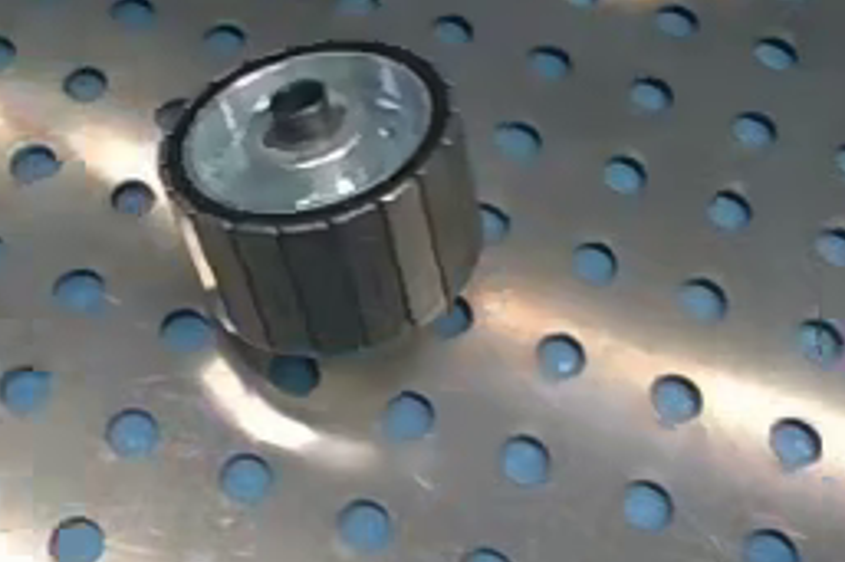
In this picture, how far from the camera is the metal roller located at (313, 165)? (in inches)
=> About 6.3 inches
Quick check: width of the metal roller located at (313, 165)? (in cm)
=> About 3.5 centimetres
